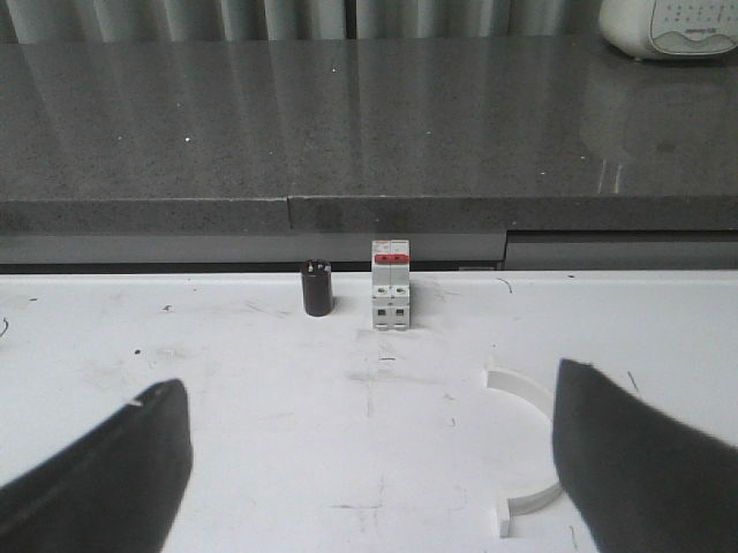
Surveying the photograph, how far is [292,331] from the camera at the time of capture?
54.8 cm

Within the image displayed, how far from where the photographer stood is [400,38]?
1056 mm

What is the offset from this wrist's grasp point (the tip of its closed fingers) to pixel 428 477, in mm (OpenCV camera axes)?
(43, 124, 297)

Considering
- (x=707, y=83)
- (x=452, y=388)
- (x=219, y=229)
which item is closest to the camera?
(x=452, y=388)

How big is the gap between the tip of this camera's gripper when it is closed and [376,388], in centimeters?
37.6

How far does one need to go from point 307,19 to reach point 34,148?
633mm

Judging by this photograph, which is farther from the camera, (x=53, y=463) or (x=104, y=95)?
(x=104, y=95)

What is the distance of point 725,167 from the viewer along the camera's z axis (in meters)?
0.59

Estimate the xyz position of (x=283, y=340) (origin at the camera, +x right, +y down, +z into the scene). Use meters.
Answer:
(-0.078, 0.073, 0.538)

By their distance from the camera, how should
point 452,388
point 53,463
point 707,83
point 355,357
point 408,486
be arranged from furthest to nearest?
point 707,83, point 355,357, point 452,388, point 408,486, point 53,463

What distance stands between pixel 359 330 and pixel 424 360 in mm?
73

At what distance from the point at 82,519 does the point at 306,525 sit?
0.34 meters

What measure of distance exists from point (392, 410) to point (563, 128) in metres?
0.42

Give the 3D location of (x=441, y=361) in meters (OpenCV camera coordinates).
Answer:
(0.068, 0.088, 0.510)

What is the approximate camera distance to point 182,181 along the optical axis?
605mm

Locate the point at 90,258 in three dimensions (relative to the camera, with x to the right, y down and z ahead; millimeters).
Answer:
(-303, -5, 631)

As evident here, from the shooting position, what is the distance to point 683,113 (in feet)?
2.34

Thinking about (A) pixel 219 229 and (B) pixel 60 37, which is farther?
(B) pixel 60 37

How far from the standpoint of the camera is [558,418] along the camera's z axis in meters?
0.12

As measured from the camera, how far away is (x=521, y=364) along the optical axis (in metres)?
0.50

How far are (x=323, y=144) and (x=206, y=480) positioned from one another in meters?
0.40

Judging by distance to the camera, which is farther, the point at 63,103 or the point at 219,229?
the point at 63,103

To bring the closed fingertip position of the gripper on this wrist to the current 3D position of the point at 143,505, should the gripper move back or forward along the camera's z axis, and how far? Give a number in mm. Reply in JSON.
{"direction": "back", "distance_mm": 22}

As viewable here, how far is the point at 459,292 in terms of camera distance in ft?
1.94

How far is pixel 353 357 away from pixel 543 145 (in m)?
0.34

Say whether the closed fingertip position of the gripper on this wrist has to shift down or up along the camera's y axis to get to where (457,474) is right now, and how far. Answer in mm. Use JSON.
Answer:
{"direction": "down", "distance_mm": 122}

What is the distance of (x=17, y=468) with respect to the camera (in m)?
0.43
